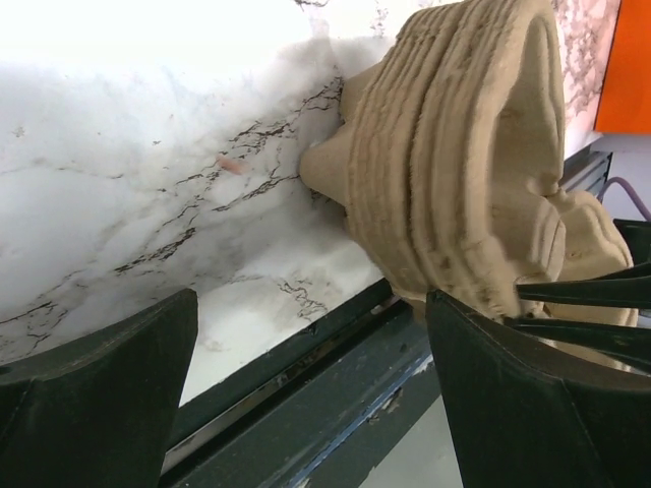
**What distance is the ribbed carrier seen at (458, 172) from the camera at (cm)? Roughly is fine.**
Roughly 11 centimetres from the viewpoint.

**Lateral offset direction of the ribbed carrier seen at (458, 172) relative to the TCP: left or right?**
It's right for the ribbed carrier seen at (458, 172).

